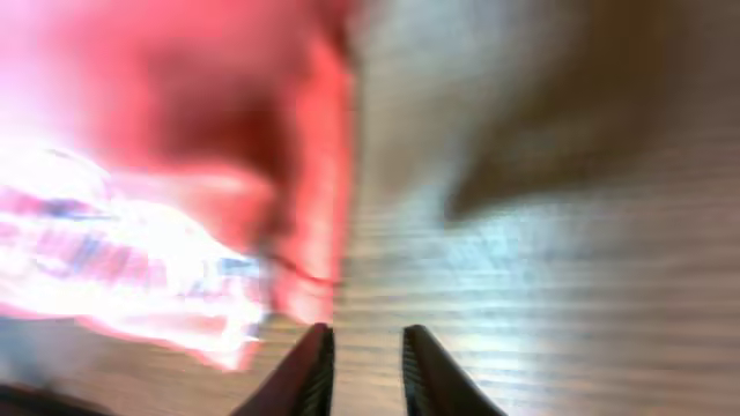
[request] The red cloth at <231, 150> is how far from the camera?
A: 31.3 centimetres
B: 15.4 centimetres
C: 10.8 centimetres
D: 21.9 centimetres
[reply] C
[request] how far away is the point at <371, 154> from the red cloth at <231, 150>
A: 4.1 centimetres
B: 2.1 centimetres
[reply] A
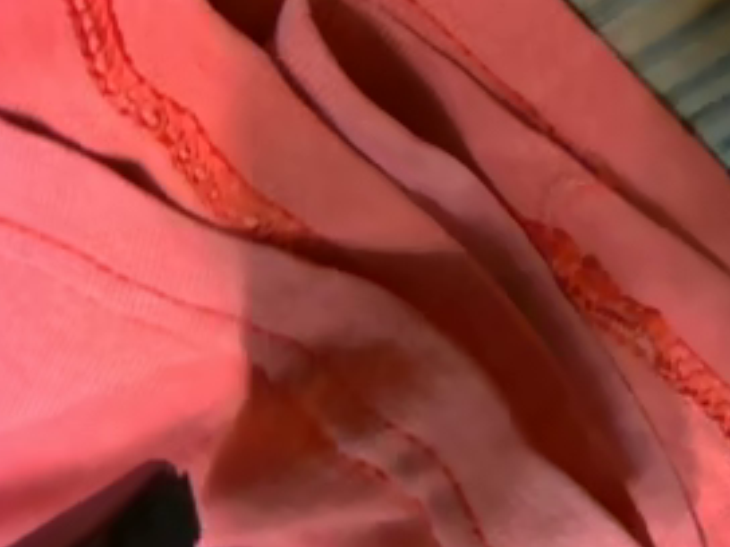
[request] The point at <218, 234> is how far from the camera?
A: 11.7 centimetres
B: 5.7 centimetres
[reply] A
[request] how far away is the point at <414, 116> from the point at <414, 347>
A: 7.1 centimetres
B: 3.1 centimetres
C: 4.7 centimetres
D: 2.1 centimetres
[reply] B
